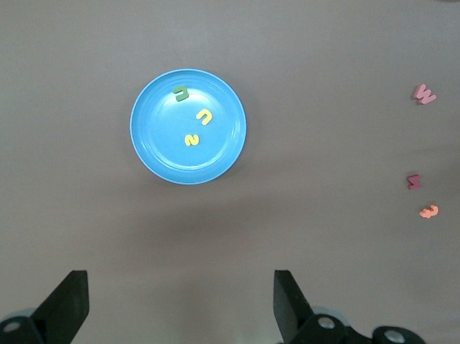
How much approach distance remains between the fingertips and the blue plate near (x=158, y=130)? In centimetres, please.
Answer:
Close to 39.8 centimetres.
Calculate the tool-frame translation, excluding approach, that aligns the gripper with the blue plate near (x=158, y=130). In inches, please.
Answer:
Move 2.6 inches to the left and 3.0 inches up.
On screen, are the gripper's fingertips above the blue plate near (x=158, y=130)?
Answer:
No.
